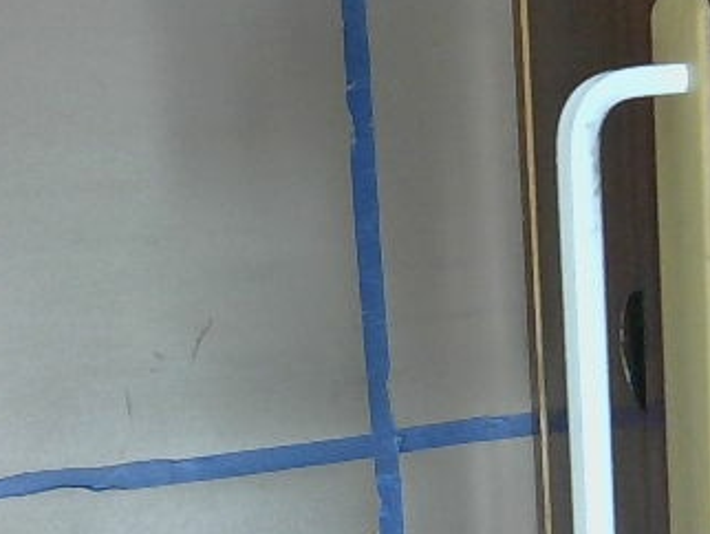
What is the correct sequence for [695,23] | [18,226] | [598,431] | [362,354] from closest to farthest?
[695,23] → [598,431] → [18,226] → [362,354]

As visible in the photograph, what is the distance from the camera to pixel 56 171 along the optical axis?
39.0cm

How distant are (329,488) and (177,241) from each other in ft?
0.390

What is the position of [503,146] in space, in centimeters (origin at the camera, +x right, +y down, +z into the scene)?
(6.1, -4.9, 41.3)

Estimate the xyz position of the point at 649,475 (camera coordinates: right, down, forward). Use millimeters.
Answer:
(82, 58, 288)

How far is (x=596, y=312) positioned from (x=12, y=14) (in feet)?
0.811

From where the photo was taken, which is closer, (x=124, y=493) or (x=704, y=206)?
(x=704, y=206)

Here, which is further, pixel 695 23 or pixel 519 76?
pixel 519 76

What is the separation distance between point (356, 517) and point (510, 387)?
8.3 cm

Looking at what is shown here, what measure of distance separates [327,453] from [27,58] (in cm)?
19.4

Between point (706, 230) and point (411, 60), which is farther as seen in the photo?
point (411, 60)

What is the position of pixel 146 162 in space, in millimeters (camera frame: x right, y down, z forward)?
(-80, -40, 394)

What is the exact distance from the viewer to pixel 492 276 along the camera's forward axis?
1.380 feet

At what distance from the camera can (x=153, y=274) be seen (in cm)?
40.1

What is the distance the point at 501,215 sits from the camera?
1.370ft

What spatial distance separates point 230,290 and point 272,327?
2.3 centimetres

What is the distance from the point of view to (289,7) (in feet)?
1.290

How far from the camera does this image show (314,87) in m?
0.399

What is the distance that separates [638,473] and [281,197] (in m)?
0.178

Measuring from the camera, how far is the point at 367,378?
16.50 inches

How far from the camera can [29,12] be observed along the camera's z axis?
38.0 cm

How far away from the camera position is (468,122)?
41.0 cm

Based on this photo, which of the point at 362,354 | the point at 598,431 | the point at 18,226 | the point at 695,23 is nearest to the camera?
the point at 695,23
